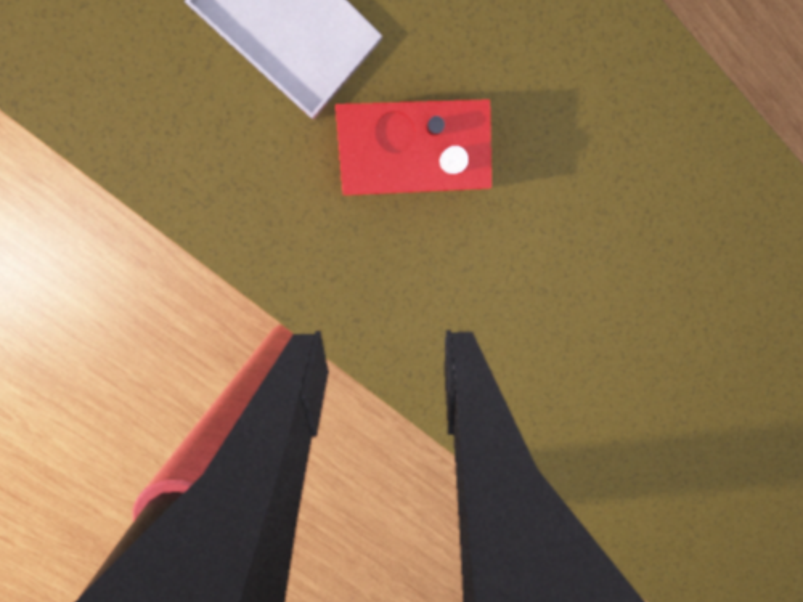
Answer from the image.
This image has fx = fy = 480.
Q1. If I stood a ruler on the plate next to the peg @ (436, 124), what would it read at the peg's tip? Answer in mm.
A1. 18

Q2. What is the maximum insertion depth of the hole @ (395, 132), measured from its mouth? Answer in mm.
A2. 5

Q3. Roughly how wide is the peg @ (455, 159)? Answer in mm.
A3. 24

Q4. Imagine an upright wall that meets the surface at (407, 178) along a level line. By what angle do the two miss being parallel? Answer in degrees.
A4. 90

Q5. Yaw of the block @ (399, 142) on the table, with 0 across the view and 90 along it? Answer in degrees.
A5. 3

